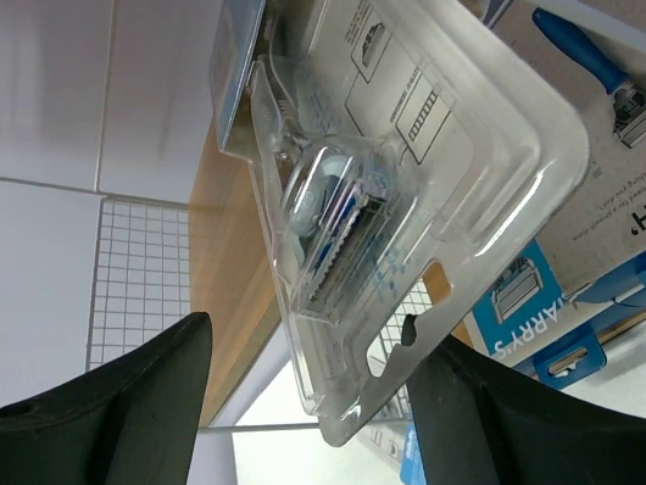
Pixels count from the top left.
Estimate, in the real 3D scene, the distance from point (556, 271) to point (557, 234).
Answer: The Euclidean distance from point (556, 271) to point (557, 234) measures 2.0 centimeters.
Who's farther from the camera here, point (610, 160) or point (196, 279)?
Answer: Of point (610, 160) and point (196, 279), the camera is farther from point (196, 279).
Between point (15, 395) and point (254, 357), what's closest to the camera?
Answer: Of point (15, 395) and point (254, 357), nearest the camera position is point (254, 357).
Which one is farther, camera-wise: point (466, 427) or point (556, 271)?
Answer: Of point (466, 427) and point (556, 271), the one farther from the camera is point (556, 271).
Range to point (557, 234)?
Answer: Relative to the camera, point (557, 234) sits at a depth of 26.9 centimeters.
Let me check the distance from point (15, 395) to point (196, 279).
Answer: Between point (15, 395) and point (196, 279), the distance is 13.0 centimeters.
